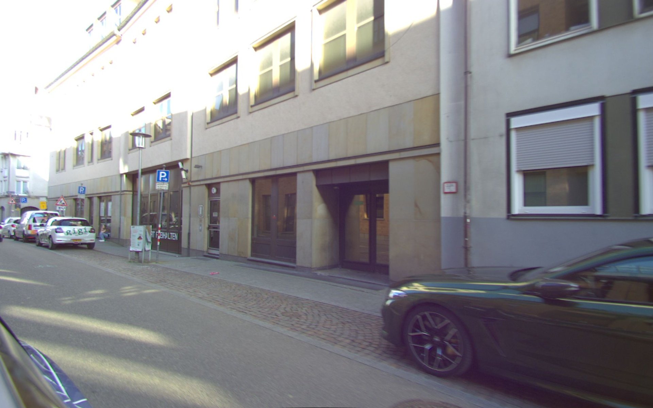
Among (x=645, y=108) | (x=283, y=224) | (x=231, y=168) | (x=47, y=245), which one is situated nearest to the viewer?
(x=645, y=108)

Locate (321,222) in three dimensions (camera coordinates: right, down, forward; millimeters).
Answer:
(15, 512, 9253)

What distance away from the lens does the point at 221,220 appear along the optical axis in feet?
40.1

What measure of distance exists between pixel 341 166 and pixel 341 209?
1.87 m

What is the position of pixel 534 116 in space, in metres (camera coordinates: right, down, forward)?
(3.43, -1.35, 5.46)

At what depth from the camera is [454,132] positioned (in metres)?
6.33

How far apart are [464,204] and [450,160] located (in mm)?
851

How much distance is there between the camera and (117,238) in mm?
19821

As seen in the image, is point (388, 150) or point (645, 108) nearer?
point (645, 108)

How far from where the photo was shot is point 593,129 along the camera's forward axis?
195 inches

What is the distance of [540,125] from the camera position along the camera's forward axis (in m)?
5.40

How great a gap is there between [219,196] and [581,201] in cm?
1052

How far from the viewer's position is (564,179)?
17.1ft

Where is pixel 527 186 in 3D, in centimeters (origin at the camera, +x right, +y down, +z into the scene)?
(337, -25, 555)

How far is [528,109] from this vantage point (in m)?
5.47

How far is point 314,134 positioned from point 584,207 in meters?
5.98

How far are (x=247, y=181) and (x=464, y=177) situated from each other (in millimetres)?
7092

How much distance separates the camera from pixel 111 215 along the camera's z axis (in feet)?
67.7

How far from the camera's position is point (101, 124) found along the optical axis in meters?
22.1

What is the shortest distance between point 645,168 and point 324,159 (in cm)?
599

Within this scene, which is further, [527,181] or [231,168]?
[231,168]

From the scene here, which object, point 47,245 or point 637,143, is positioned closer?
point 637,143

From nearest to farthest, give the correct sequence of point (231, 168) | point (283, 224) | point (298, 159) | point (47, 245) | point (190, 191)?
point (298, 159) < point (283, 224) < point (231, 168) < point (190, 191) < point (47, 245)
